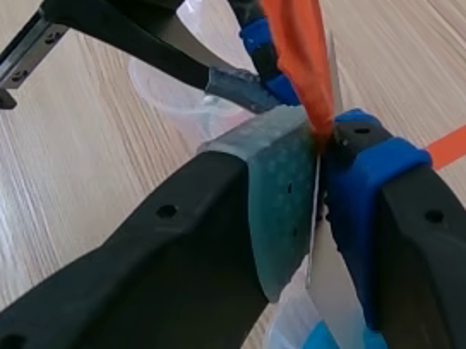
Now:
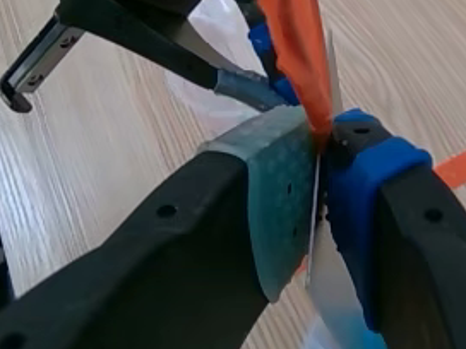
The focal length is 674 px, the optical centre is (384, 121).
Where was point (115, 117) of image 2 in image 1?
[79, 115]
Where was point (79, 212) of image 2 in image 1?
[43, 209]
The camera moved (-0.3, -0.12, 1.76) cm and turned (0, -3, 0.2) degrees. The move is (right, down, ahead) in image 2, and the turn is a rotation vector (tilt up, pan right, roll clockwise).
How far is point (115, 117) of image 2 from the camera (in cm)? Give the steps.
Match in image 1: (79, 115)
Lens distortion: small
Without the rotation = (79, 115) rotated by (0, 3, -0.2) degrees = (121, 116)
Disparity in x = 121 - 115 = 6 px, too small to triangulate
Depth ≈ 51.6 cm
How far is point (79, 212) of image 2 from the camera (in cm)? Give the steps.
Match in image 1: (43, 209)
Lens distortion: small
Without the rotation = (43, 209) rotated by (0, 3, -0.2) degrees = (87, 208)
Disparity in x = 87 - 79 = 8 px, too small to triangulate
Depth ≈ 47.7 cm
